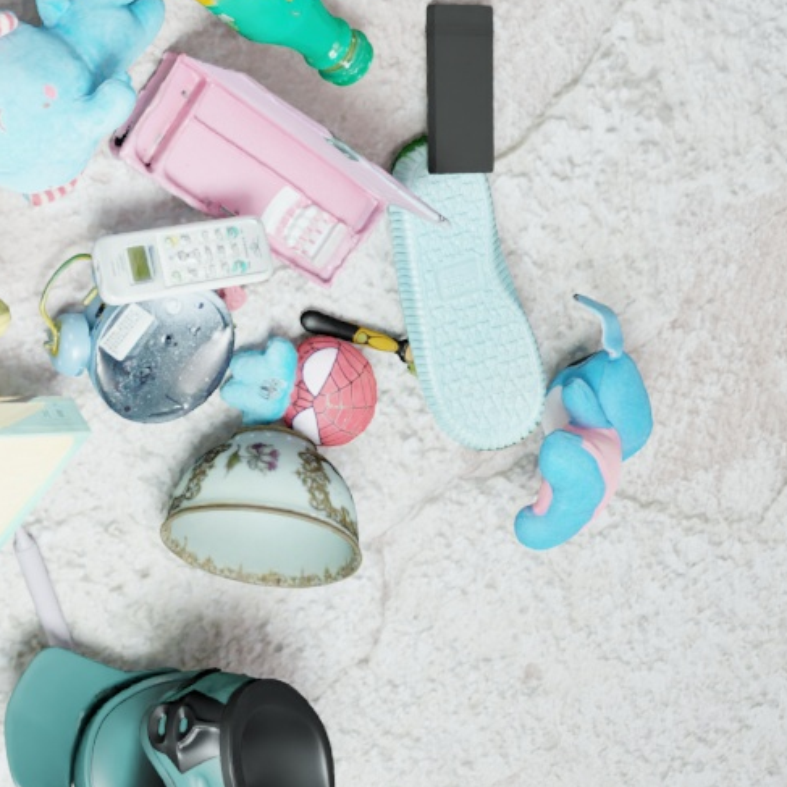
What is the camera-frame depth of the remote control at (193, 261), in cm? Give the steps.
Edge pixels: (94, 274), (269, 245)
Actual span across the view ~ 12.8 cm
Span in pixels = sqrt((269 - 94)**2 + (274 - 245)**2) = 177 px
Focal length ~ 1480 px
Depth = focal length * actual span / span in pixels = 1480 * 12.8 / 177 = 107.0 cm
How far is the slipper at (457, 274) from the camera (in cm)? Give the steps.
Edge pixels: (417, 137), (502, 448)
Actual span across the view ~ 26.8 cm
Span in pixels = sqrt((502 - 417)**2 + (448 - 137)**2) = 322 px
Depth = focal length * actual span / span in pixels = 1480 * 26.8 / 322 = 123.2 cm
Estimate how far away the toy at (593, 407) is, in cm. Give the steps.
Edge pixels: (606, 305), (541, 550)
Actual span across the view ~ 22.2 cm
Span in pixels = sqrt((606 - 541)**2 + (550 - 305)**2) = 253 px
Depth = focal length * actual span / span in pixels = 1480 * 22.2 / 253 = 129.9 cm
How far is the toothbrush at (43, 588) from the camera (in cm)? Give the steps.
Edge pixels: (19, 530), (63, 648)
Actual span across the view ~ 10.0 cm
Span in pixels = sqrt((63 - 19)**2 + (648 - 530)**2) = 126 px
Depth = focal length * actual span / span in pixels = 1480 * 10.0 / 126 = 117.5 cm
